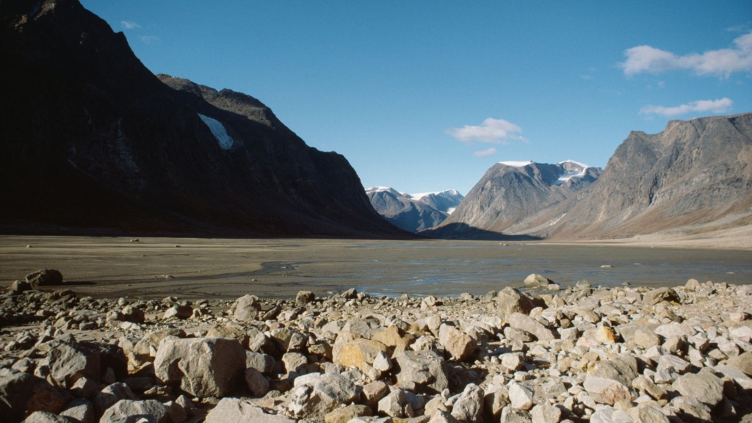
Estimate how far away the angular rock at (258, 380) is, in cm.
510.5
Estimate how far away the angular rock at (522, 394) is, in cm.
469.9
